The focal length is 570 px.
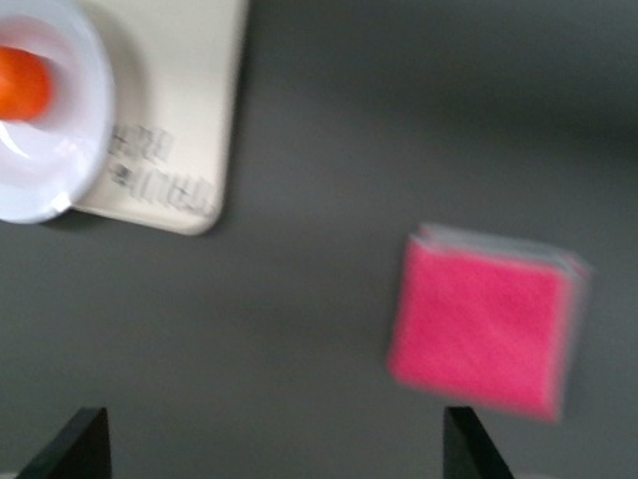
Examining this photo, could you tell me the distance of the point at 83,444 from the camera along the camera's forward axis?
0.133 metres

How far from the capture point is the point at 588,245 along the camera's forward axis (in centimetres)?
41.5

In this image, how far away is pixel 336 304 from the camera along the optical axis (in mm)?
478

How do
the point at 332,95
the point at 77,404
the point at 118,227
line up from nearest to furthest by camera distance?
1. the point at 332,95
2. the point at 118,227
3. the point at 77,404

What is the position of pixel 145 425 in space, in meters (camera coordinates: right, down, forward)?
(-0.169, 0.180, 0.552)

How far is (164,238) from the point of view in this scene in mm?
522

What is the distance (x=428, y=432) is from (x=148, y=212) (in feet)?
1.012

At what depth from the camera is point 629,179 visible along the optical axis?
0.402 m

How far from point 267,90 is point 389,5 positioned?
11.9 centimetres

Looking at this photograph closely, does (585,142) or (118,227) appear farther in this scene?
(118,227)

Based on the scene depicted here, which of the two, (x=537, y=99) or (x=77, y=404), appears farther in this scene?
(x=77, y=404)

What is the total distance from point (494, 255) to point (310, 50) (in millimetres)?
217

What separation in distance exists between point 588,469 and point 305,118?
34.7cm

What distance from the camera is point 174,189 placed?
0.506 m

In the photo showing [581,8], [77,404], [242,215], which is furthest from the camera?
[77,404]

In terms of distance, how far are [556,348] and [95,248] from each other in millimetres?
416

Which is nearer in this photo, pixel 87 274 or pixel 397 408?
pixel 397 408

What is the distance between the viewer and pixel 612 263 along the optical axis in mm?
412

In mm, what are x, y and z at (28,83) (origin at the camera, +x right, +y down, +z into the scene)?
(-262, -141, 502)

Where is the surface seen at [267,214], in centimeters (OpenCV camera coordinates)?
(-4.4, -2.2, 48.7)

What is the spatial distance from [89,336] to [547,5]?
19.57 inches

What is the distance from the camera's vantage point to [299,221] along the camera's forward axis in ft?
1.573

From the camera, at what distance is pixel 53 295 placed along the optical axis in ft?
1.870
